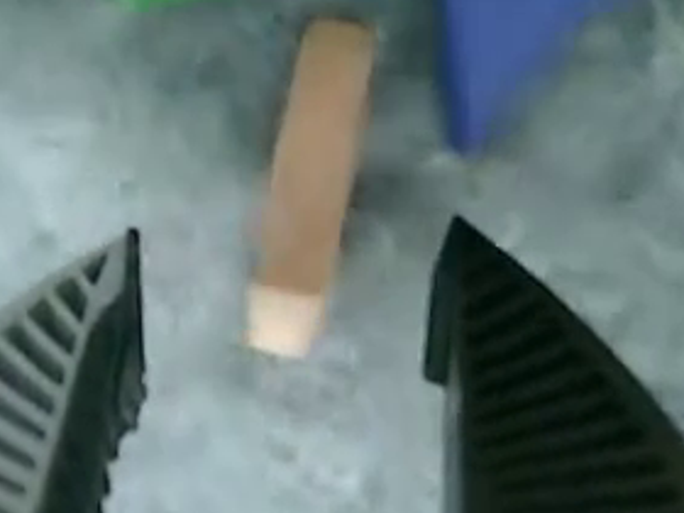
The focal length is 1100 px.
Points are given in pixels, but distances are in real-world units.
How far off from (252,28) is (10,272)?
0.048 meters

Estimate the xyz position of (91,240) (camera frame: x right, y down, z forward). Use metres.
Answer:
(-0.034, -0.002, 0.148)

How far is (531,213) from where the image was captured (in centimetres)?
14.9

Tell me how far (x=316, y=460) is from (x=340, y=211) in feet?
0.146

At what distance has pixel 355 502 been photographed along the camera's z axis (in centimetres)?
17.1

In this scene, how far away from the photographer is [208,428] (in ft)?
0.536

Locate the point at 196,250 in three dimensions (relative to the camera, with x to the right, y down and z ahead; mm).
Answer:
(-20, -1, 149)

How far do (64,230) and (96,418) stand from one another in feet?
0.153

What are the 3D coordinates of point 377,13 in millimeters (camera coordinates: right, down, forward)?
(4, -30, 135)

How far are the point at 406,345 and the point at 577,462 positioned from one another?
0.063m

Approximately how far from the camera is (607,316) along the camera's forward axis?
15.7 cm

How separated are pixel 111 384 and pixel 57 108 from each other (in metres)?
0.043

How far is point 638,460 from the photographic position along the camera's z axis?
0.316 feet

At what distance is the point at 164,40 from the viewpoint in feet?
0.442

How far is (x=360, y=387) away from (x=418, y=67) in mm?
49

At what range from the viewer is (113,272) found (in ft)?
0.390

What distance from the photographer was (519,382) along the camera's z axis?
0.106m

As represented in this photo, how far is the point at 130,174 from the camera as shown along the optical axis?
0.471ft
